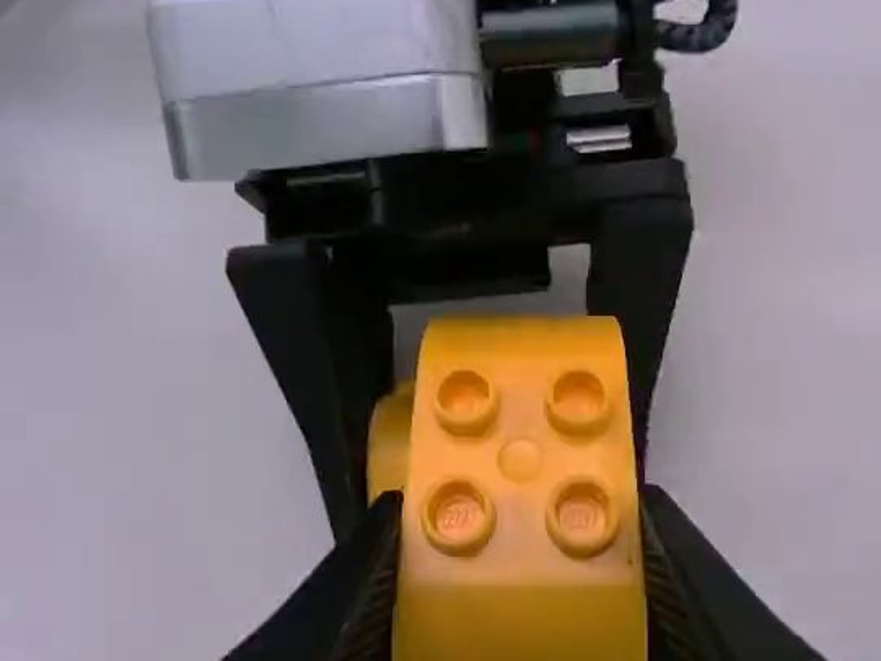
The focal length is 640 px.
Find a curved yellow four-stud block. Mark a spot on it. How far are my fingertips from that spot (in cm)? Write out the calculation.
Where the fingertips would meet: at (527, 525), depth: about 9.5 cm
Curved yellow four-stud block: at (521, 500), depth: about 8.5 cm
Forward = object depth - fingertip depth = 8.5 - 9.5 = -1.0 cm
Right of the fingertips: about -0.1 cm
Down from the fingertips: about -0.7 cm
Total distance = sqrt(forward^2 + right^2 + down^2) = sqrt((-1.0)^2 + (-0.1)^2 + (-0.7)^2) = 1.2 cm
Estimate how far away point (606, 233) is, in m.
0.13
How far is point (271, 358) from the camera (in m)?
0.14
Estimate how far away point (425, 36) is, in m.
0.08
